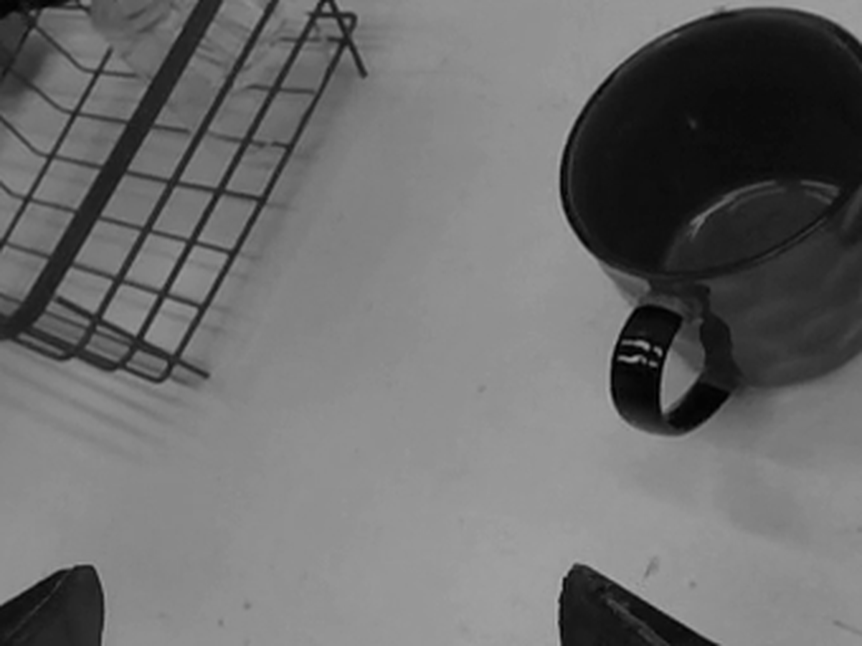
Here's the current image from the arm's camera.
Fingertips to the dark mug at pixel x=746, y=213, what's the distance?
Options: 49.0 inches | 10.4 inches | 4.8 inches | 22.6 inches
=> 10.4 inches
